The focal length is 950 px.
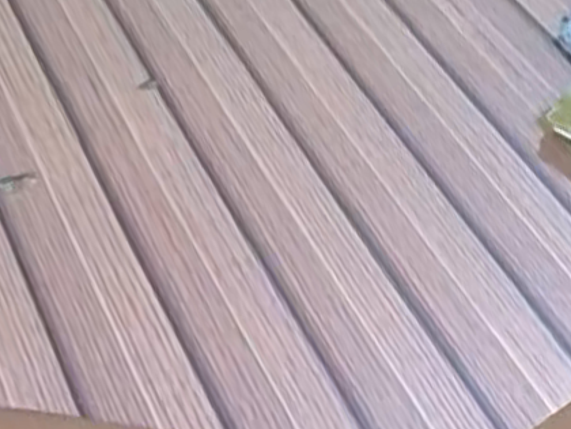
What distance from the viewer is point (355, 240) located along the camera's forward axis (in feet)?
1.354

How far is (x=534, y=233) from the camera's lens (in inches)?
15.67

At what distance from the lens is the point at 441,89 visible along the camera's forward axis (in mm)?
466

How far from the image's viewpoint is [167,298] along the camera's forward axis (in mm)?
400

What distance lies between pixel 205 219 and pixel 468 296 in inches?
4.71

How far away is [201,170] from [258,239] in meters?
0.054

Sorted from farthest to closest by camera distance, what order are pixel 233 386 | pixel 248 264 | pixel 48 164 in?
pixel 48 164, pixel 248 264, pixel 233 386

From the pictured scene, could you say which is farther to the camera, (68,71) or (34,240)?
(68,71)

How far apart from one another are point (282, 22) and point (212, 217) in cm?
13.4

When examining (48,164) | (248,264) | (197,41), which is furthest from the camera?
(197,41)

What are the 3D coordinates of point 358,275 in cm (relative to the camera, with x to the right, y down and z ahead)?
(3.1, 2.6, 39.8)

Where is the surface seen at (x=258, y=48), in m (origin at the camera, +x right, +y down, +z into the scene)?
(-0.012, -0.085, 0.501)

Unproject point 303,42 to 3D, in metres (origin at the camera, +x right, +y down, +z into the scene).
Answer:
(0.010, -0.088, 0.497)

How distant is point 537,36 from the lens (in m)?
0.501

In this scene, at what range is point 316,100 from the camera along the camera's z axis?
0.471m

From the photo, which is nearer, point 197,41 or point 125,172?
point 125,172

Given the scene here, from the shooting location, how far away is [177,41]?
0.512 meters

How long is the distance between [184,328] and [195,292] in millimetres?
19

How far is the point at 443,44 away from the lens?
1.602ft

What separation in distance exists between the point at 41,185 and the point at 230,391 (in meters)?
0.142

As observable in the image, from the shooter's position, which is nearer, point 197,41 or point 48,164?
point 48,164

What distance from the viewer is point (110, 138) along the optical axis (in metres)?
0.461
